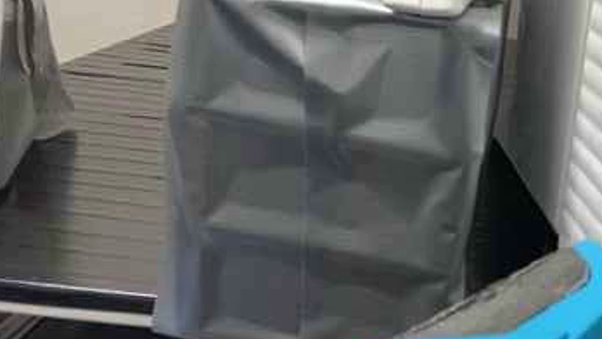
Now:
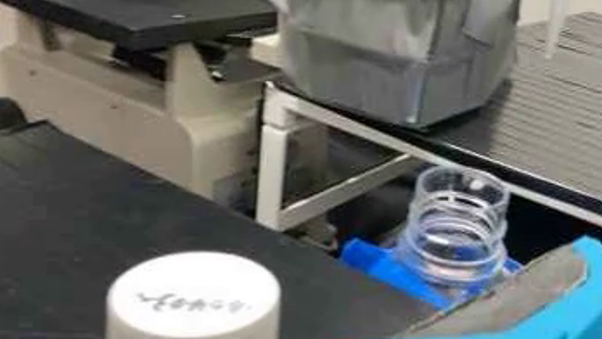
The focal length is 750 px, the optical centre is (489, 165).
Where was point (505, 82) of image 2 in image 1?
[60, 137]
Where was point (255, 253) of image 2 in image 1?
out of view
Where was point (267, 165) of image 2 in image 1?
out of view
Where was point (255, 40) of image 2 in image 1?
out of view
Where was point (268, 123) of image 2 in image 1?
out of view
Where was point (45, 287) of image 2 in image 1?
out of view
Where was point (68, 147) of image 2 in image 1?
out of view
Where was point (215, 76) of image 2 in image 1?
out of view
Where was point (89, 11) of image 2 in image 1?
out of view
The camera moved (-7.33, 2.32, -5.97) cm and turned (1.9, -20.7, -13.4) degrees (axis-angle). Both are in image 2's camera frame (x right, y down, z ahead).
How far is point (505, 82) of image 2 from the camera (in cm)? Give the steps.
Same point in image 1: (60, 137)
Lens distortion: too large to triangulate
Estimated depth ≈ 51.3 cm
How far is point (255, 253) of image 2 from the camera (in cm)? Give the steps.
Same point in image 1: out of view, so can't triangulate
Estimated depth ≈ 25.2 cm
